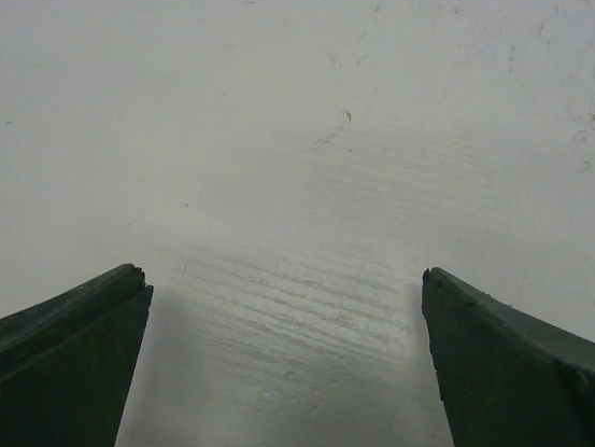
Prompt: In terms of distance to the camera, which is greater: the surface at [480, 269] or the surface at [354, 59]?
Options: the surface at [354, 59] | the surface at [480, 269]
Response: the surface at [354, 59]

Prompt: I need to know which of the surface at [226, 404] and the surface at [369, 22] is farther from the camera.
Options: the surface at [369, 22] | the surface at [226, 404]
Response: the surface at [369, 22]

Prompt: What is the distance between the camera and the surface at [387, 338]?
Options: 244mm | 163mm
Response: 163mm

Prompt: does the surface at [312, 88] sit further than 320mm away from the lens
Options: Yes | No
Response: No

